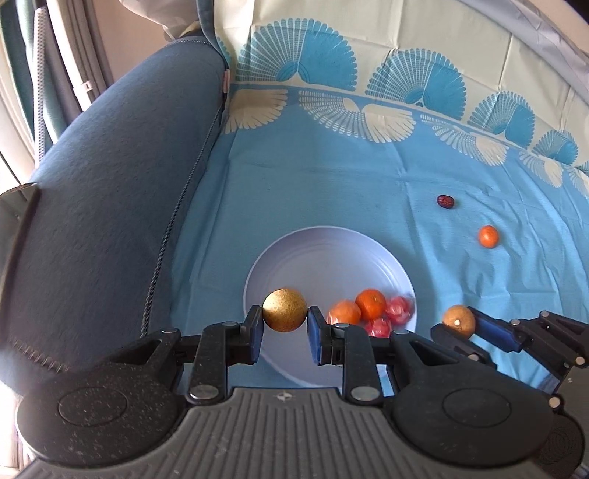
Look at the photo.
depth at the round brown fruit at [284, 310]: 13.6 cm.
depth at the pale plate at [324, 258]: 33.4 cm.
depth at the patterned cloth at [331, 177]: 42.8 cm.
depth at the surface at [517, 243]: 37.3 cm.
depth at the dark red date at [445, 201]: 40.0 cm.
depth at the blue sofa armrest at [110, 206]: 21.6 cm.
